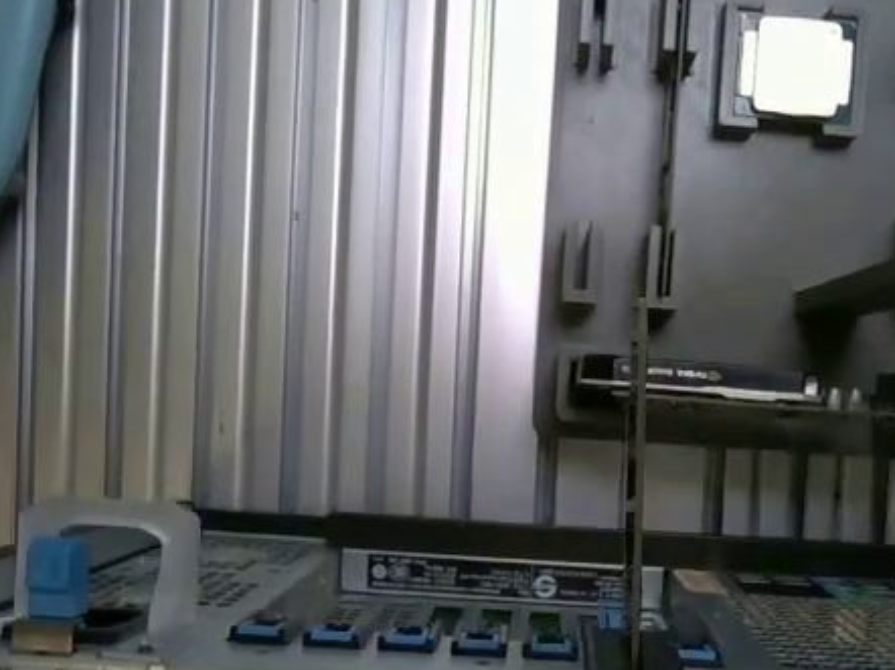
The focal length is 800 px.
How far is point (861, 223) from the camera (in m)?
0.365
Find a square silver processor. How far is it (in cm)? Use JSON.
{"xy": [796, 61], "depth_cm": 34.8}
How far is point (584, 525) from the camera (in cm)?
37.3
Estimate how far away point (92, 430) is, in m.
0.360
